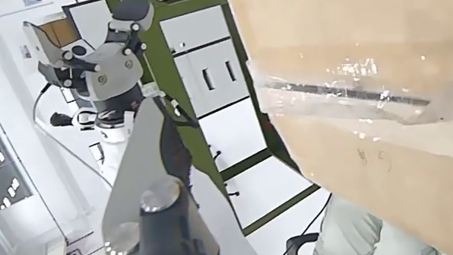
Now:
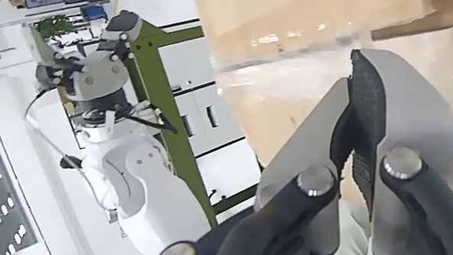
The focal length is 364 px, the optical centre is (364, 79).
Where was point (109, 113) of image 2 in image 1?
[128, 113]
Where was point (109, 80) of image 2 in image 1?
[123, 76]
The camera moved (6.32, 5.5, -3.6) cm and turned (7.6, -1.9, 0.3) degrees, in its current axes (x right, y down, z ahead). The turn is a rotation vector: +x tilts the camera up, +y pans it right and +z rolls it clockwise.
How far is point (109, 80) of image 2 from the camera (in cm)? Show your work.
In image 1: (123, 76)
Lens distortion: small
Without the rotation = (123, 76) rotated by (-7.6, 1.9, -0.3) degrees = (138, 125)
Disparity in y = 125 − 80 = 45 px
Pixels from centre = 125 − 79 = 46 px
Depth = (focal length × move down − pixels from centre × move ahead) ÷ disparity = (364 × 5.5 − 46 × (-3.6)) ÷ 45 = (2002 − (-165.6)) ÷ 45 = 2167.6 ÷ 45 = 48.2 cm
